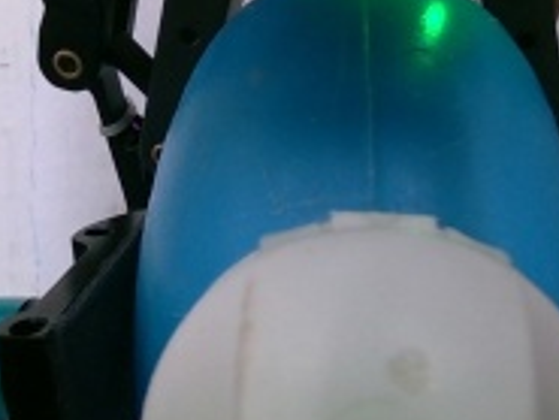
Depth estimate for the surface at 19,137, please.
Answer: 28.9 cm.
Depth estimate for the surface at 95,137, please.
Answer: 28.5 cm.
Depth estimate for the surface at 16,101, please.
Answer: 29.0 cm.
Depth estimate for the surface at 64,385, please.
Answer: 7.0 cm.
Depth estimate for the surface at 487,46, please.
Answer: 8.3 cm.
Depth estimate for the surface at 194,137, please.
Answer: 8.5 cm.
